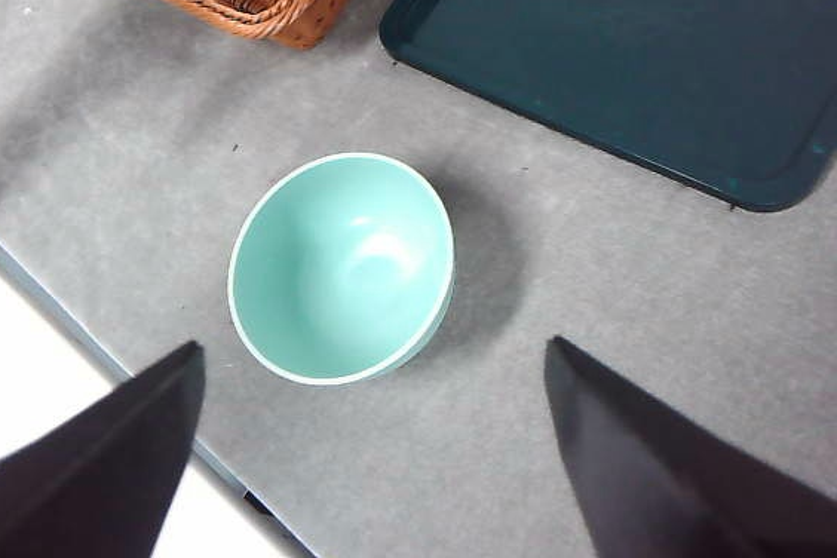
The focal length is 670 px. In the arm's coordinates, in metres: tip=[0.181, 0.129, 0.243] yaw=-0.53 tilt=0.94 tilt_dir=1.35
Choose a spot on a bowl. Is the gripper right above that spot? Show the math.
Bowl: at (340, 266)
Where the gripper would land: (558, 490)
Offset right in the picture ~ -0.106 m
Offset up in the picture ~ 0.120 m
Picture right, in the arm's axes = (cos(yaw), sin(yaw)) = (cos(-0.53), sin(-0.53)) = (0.863, -0.506)
Picture up, in the arm's axes = (-sin(yaw), cos(yaw)) = (0.506, 0.863)
Move = offset right * picture right + offset up * picture up = -0.106 * (0.863, -0.506) + 0.120 * (0.506, 0.863) = (-0.031, 0.157) m
Goal = tip + move = (0.181, 0.129) + (-0.031, 0.157) = (0.150, 0.286) m
Length of the move = sqrt((-0.031)**2 + 0.157**2) = 0.160 m
Lined up (within 0.02 m)? 0.160 >= 0.02, so no
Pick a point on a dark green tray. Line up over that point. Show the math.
Dark green tray: at (628, 17)
Where the gripper would land: (558, 490)
Offset right in the picture ~ 0.072 m
Offset up in the picture ~ 0.247 m
Picture right, in the arm's axes = (cos(yaw), sin(yaw)) = (cos(-0.53), sin(-0.53)) = (0.863, -0.506)
Picture up, in the arm's axes = (-sin(yaw), cos(yaw)) = (0.506, 0.863)
Move = offset right * picture right + offset up * picture up = 0.072 * (0.863, -0.506) + 0.247 * (0.506, 0.863) = (0.187, 0.177) m
Goal = tip + move = (0.181, 0.129) + (0.187, 0.177) = (0.368, 0.306) m
Length of the move = sqrt(0.187**2 + 0.177**2) = 0.257 m
Lined up to begin with (within 0.02 m)? 0.257 >= 0.02, so no
